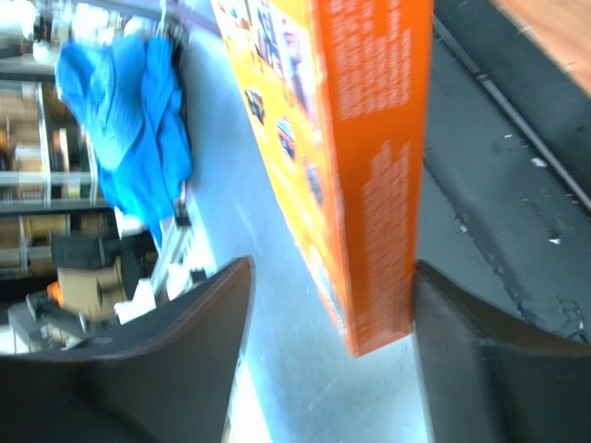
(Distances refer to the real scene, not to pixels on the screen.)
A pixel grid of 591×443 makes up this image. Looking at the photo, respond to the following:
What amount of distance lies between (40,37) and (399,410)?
4.081 feet

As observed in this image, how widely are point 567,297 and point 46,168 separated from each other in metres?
4.475

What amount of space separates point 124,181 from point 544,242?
66.3cm

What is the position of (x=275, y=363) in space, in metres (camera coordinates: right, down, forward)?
(-0.023, 0.172, 0.486)

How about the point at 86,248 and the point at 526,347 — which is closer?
the point at 526,347

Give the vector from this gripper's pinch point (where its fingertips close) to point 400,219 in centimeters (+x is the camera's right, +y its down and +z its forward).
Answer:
(1.5, -1.7, -4.7)

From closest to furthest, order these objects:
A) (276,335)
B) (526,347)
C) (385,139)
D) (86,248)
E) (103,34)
(526,347) < (385,139) < (276,335) < (103,34) < (86,248)

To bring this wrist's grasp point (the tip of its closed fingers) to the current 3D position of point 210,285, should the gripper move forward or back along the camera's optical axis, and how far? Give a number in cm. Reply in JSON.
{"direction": "back", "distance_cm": 3.5}

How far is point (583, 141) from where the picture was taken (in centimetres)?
20.0

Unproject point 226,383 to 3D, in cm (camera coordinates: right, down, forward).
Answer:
(-2.0, 4.8, 12.0)

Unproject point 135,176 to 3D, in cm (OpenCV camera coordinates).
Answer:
(-26.7, -7.6, 69.2)

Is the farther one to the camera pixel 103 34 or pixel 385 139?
pixel 103 34

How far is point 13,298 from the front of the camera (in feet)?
13.247

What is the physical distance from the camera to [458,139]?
254 mm

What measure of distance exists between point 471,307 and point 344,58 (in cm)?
6.4

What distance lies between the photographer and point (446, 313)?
0.318ft

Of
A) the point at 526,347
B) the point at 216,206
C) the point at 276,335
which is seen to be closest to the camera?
the point at 526,347

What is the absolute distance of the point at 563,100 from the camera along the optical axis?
0.207 metres

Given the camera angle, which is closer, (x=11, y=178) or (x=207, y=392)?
(x=207, y=392)

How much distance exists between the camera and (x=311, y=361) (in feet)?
1.366

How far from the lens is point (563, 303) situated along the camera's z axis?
0.669ft

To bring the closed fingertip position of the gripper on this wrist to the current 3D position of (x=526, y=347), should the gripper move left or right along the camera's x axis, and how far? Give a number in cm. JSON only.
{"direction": "right", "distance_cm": 2.6}

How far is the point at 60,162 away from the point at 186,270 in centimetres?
385.4

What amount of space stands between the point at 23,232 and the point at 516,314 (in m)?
4.850

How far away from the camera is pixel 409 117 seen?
82 millimetres

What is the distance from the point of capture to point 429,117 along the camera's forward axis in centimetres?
27.2

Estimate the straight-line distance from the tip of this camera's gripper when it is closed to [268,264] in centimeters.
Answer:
33.9
